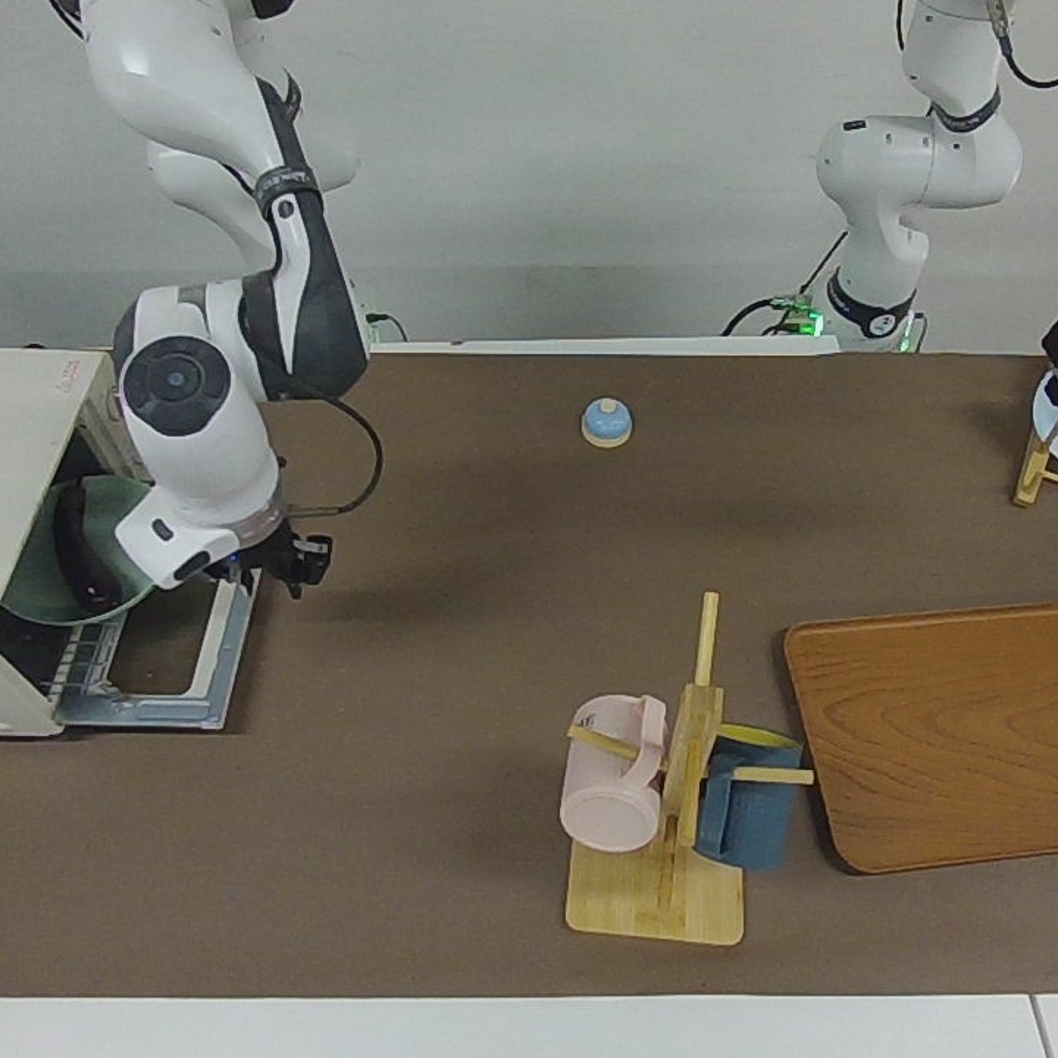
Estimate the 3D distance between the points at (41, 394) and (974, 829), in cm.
101.3
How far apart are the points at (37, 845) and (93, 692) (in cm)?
14.6
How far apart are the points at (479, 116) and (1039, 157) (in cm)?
106.3
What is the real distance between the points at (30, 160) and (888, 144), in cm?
148.5
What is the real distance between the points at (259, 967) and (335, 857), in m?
0.108
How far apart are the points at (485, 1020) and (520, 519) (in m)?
0.532
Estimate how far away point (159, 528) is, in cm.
70.1
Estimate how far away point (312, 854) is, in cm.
85.3
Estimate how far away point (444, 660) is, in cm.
97.0
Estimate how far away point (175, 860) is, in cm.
84.5
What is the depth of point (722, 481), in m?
1.121
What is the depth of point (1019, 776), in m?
0.900
